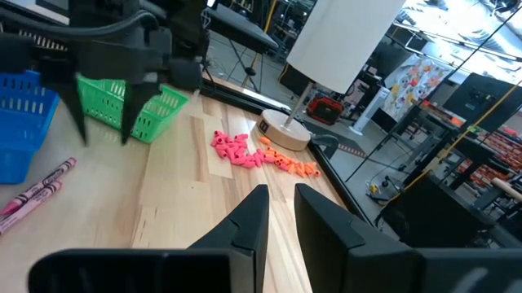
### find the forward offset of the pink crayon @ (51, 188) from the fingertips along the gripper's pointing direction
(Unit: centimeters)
13.6 centimeters

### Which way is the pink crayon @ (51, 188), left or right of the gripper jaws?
left

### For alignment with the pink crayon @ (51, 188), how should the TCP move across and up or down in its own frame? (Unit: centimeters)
22.0 centimeters to the left, 7.5 centimeters down

